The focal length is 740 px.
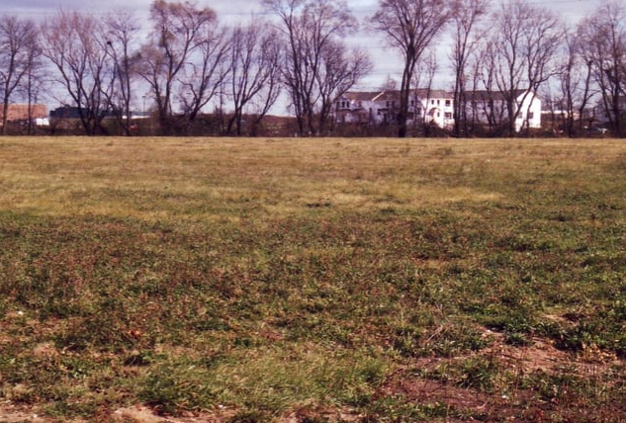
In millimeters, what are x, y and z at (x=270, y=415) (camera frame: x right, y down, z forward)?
(-259, 1242, 4514)

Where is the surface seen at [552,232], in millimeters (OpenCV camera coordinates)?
(3421, 304, 10680)

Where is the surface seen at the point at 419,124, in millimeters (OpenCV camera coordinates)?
(8910, -7301, 62346)

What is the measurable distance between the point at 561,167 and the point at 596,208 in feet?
26.0

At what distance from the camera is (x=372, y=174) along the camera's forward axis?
2055cm

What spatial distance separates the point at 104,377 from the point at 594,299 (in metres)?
4.53

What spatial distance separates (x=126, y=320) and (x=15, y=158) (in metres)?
22.3

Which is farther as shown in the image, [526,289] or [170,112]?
[170,112]

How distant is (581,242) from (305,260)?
149 inches

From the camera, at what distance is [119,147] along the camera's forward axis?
1280 inches

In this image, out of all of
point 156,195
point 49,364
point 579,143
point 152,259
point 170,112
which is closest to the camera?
point 49,364

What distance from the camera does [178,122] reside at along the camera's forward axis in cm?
6274

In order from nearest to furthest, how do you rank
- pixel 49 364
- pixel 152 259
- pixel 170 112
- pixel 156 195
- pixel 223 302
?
pixel 49 364 < pixel 223 302 < pixel 152 259 < pixel 156 195 < pixel 170 112

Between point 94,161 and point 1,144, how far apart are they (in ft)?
34.5

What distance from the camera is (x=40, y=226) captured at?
11519mm

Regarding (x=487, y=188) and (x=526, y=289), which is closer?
(x=526, y=289)

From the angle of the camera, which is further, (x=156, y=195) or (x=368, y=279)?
(x=156, y=195)

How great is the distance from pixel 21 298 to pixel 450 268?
4591 millimetres

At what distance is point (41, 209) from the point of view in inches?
536

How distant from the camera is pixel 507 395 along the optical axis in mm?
4865

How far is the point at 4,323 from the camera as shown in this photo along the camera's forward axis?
634cm

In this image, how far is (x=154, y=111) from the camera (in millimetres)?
63794

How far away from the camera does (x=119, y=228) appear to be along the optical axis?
11289mm
